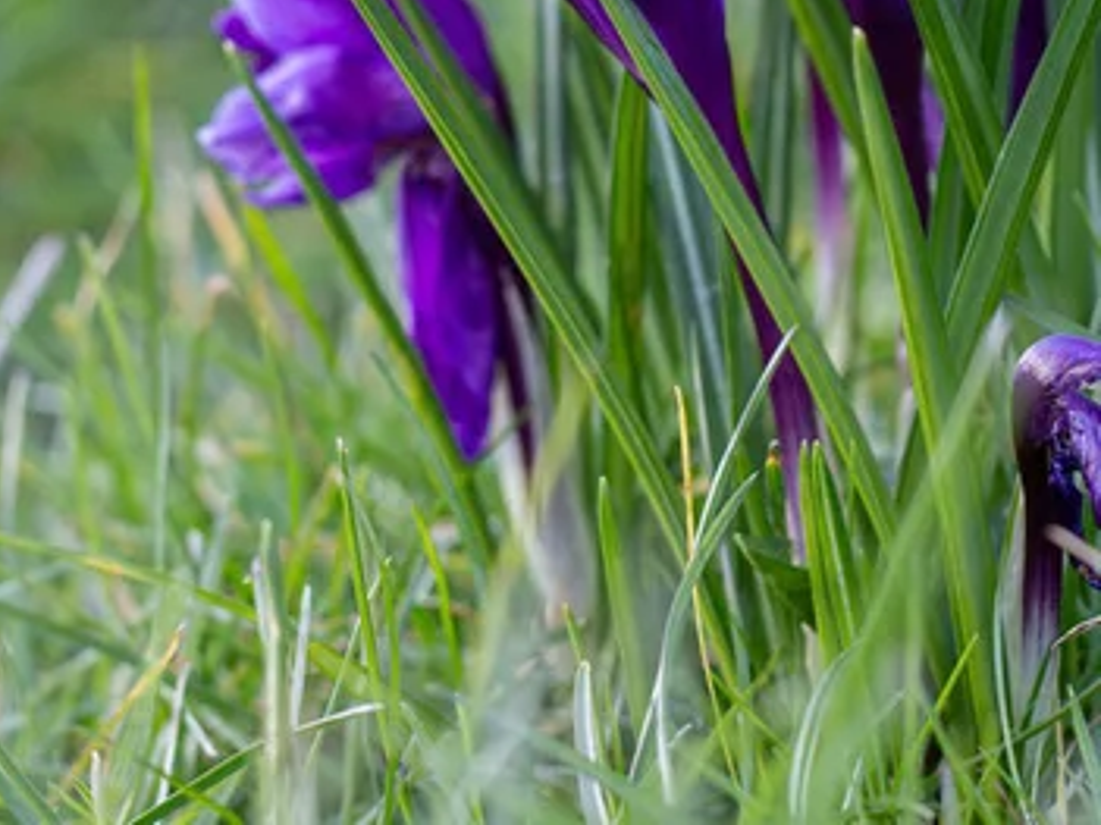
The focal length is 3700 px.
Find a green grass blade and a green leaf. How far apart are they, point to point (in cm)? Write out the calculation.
Green grass blade: at (503, 208), depth: about 32.5 cm
Green leaf: at (930, 368), depth: about 31.5 cm
Offset across the image: about 3.8 cm
Depth offset = 32.5 - 31.5 = 1.0 cm
Total distance = sqrt(offset across the image^2 + depth offset^2) = sqrt(3.8^2 + 1.0^2) = 3.9 cm
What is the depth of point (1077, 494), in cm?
32.2
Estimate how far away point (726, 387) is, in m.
0.352
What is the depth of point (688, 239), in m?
0.360
